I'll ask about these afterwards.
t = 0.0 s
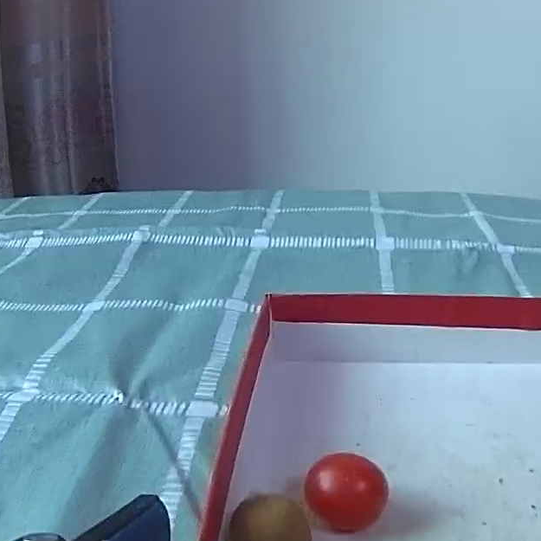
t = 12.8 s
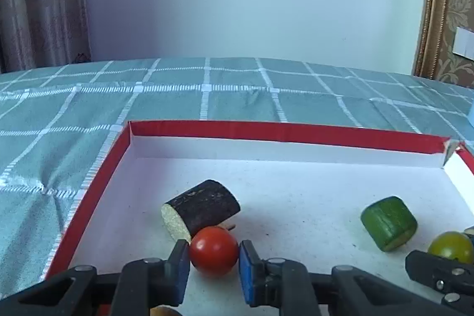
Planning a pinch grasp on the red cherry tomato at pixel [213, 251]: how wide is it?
24 millimetres.
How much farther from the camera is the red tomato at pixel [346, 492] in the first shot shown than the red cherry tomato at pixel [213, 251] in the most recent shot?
67 millimetres.
